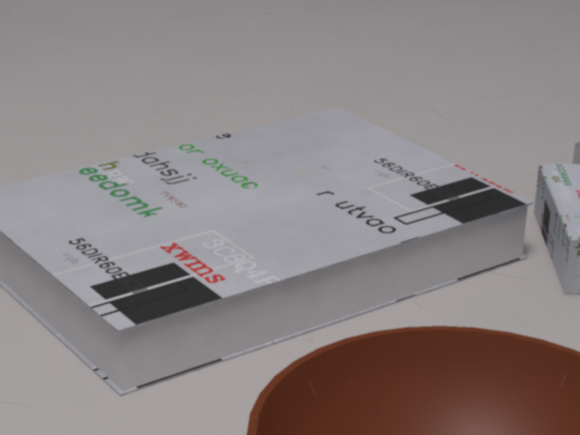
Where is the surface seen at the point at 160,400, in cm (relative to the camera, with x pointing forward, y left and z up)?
(52.3, 4.9, -6.9)

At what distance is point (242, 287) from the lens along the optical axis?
54.5 cm

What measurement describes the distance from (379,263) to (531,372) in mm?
110

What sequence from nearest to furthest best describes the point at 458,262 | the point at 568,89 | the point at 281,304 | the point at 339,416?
the point at 339,416
the point at 281,304
the point at 458,262
the point at 568,89

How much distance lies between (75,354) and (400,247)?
144 millimetres

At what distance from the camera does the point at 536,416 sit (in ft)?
1.60

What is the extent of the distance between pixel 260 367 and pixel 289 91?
324 mm

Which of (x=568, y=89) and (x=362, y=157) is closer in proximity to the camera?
(x=362, y=157)

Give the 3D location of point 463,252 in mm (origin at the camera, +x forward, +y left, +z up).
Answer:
(614, -77, -16)

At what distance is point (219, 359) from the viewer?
0.55m

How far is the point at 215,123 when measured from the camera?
31.06 inches

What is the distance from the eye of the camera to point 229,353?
55.2 centimetres

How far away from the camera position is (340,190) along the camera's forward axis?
2.080 feet

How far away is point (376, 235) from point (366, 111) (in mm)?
232

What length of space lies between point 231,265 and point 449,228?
10.1 cm

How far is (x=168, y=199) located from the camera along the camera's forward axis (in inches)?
24.44

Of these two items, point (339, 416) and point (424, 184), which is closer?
point (339, 416)

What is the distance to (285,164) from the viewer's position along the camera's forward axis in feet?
2.17

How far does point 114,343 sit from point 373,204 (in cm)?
15.3

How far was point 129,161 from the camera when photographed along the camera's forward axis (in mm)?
660

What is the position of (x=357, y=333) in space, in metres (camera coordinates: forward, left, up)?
(0.573, -0.028, -0.048)

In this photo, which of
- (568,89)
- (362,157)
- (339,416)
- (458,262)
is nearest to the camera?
(339,416)
